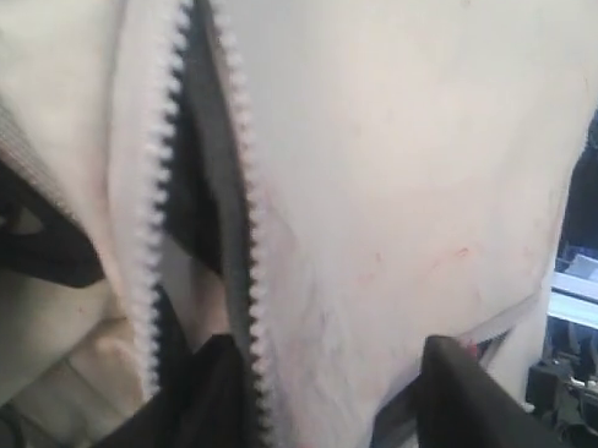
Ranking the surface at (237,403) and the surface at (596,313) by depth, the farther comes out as the surface at (596,313).
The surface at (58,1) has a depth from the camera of 84 mm.
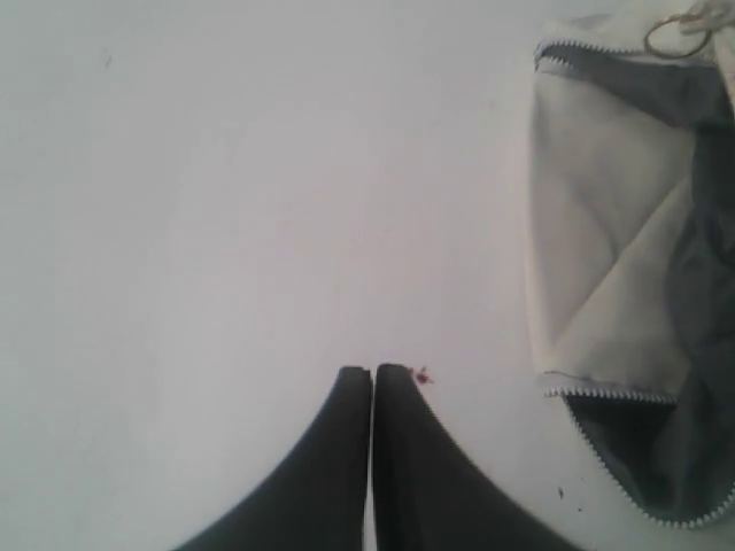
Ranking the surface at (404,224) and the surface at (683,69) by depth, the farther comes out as the surface at (404,224).
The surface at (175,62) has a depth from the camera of 442 mm.
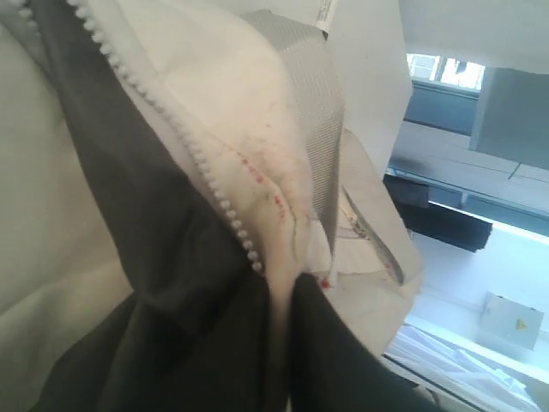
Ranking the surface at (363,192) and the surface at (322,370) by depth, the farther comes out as the surface at (363,192).
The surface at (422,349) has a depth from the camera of 2758 mm.
